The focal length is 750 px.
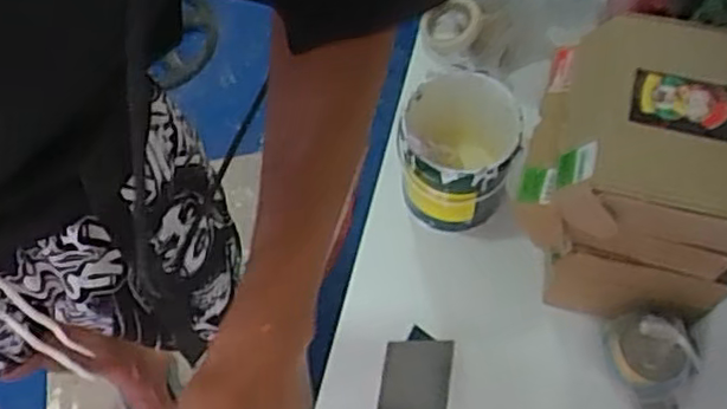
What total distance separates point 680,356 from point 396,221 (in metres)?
0.48

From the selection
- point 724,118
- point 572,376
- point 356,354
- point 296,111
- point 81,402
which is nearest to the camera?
point 296,111

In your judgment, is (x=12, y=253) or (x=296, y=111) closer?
(x=296, y=111)

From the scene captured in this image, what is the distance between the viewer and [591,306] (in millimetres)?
1065

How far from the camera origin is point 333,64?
426mm

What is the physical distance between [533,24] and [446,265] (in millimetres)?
417

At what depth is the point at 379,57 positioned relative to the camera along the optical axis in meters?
0.45

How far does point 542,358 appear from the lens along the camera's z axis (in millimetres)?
1064

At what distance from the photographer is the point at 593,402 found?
3.290 feet

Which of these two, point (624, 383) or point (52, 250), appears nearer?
point (52, 250)

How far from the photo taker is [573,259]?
3.558 ft

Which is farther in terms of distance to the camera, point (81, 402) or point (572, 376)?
point (81, 402)

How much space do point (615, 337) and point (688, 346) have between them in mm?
91

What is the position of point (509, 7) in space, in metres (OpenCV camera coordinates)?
(0.246, -0.331, 1.257)

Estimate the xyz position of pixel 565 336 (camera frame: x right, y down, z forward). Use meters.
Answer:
(0.287, 0.188, 1.063)

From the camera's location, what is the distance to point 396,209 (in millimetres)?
1258

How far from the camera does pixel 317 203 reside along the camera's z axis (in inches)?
16.31

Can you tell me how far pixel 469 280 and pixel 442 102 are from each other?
0.913ft

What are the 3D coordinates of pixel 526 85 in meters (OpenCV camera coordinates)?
(0.272, -0.199, 1.251)

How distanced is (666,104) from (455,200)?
1.116 feet

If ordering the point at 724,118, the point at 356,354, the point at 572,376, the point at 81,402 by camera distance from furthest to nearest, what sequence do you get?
the point at 81,402
the point at 356,354
the point at 572,376
the point at 724,118

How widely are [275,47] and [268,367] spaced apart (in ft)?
0.64

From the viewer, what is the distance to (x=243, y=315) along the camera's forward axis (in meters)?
0.39
